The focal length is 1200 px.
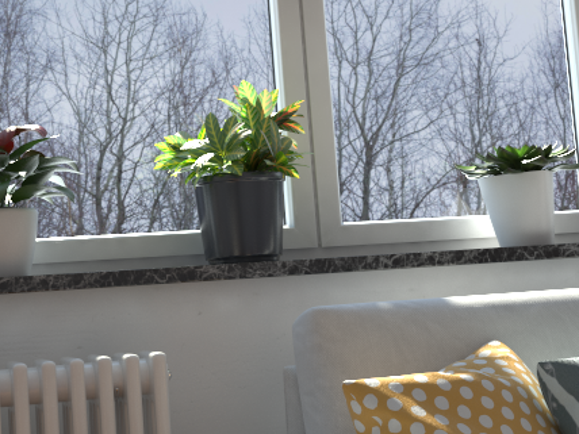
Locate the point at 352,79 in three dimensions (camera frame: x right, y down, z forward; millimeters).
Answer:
(146, -322, 2806)

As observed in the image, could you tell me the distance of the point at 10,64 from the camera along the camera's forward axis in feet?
8.38

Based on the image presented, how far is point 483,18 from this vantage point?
2928mm

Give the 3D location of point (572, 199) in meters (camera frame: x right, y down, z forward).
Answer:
(0.68, -0.04, 2.96)

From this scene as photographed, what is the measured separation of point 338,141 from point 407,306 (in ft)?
2.27

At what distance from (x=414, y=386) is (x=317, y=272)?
63 cm

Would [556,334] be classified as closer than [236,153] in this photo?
Yes

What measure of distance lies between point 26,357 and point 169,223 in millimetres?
509

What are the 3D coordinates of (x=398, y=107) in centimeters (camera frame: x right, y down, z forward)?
(25, -26, 284)

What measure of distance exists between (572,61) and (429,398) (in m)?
1.41

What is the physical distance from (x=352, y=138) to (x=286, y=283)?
50cm

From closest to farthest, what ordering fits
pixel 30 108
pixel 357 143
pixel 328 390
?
pixel 328 390
pixel 30 108
pixel 357 143

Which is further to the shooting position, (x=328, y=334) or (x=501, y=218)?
(x=501, y=218)

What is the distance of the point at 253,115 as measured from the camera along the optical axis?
249cm

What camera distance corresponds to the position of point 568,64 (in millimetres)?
2992

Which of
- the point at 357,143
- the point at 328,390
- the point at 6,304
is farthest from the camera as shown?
the point at 357,143

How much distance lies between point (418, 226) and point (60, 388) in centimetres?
102

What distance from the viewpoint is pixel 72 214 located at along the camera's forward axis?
2570 mm

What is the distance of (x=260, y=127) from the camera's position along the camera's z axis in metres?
2.47

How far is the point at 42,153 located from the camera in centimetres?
242

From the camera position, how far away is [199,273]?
235cm

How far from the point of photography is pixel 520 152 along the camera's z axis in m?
2.70

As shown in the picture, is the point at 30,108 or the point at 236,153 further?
the point at 30,108
